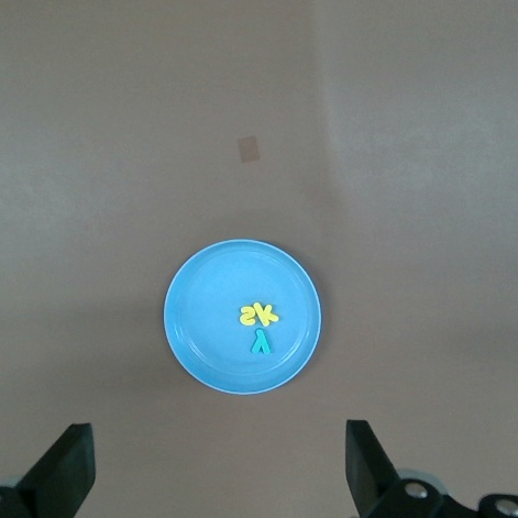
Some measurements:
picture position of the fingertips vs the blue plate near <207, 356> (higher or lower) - Lower.
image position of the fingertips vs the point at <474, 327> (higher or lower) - Lower.
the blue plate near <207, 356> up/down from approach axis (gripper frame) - Down: 8.8 centimeters.
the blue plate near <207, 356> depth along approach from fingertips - 39.1 centimeters.
